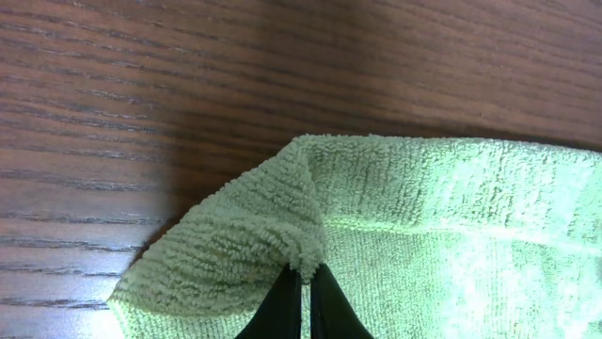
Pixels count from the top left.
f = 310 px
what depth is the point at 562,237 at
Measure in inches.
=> Close to 6.3 inches.
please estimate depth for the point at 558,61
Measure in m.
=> It's about 0.161 metres away.
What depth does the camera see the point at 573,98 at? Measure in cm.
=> The point at 573,98 sits about 16.6 centimetres away.
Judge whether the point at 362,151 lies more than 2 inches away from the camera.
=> yes
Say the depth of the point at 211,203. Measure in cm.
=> I'd say 11.1 centimetres.
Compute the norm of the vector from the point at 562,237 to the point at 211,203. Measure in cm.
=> Straight line: 17.9 centimetres.
